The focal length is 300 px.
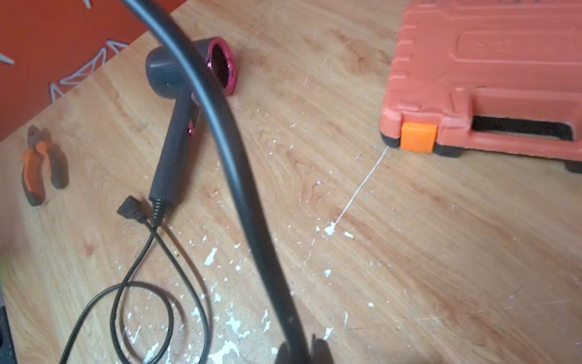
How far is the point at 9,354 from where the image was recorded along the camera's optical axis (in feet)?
1.19

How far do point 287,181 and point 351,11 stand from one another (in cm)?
30.9

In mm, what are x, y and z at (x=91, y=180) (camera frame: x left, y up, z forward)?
(297, 1, 466)

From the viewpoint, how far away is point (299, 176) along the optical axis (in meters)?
0.37

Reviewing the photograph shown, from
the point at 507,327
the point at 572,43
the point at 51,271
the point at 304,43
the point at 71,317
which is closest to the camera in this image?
the point at 507,327

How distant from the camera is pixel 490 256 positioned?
0.27 meters

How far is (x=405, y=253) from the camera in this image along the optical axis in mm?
295

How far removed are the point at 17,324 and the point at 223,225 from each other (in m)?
0.27

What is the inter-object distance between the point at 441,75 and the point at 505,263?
0.19 m

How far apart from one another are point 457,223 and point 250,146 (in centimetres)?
26.6

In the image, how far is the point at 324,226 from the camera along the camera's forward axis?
0.33m

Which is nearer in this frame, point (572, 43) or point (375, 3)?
point (572, 43)

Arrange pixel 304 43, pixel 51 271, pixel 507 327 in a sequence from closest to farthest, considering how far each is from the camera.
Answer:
pixel 507 327 < pixel 51 271 < pixel 304 43

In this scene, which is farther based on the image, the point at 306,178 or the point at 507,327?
the point at 306,178

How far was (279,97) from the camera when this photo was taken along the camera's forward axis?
44.5 centimetres

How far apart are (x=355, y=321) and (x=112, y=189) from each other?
375 millimetres

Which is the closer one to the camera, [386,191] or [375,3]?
[386,191]

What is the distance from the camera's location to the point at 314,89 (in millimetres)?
435

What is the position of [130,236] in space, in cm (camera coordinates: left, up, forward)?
(20.4, -6.5, 39.7)

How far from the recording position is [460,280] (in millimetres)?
271

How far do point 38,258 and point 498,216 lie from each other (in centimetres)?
56.1

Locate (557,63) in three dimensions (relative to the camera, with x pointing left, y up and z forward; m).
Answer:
(-0.263, 0.109, 0.286)

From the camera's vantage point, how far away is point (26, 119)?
62.5 cm
